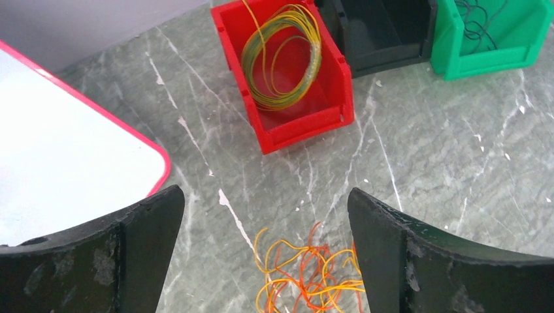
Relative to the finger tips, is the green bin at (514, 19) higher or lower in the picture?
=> higher
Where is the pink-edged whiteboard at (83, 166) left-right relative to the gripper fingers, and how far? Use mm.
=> 184 mm left
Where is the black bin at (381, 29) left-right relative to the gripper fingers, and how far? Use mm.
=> 159 mm right
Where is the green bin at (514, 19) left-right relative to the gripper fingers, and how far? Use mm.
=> 318 mm right
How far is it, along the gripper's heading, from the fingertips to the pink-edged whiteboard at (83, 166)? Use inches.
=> 3.3 in
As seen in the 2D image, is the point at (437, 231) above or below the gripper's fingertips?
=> below
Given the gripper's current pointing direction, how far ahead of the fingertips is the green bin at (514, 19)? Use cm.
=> 29.7 cm
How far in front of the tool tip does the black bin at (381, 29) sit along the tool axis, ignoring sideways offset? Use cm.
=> 32.9 cm
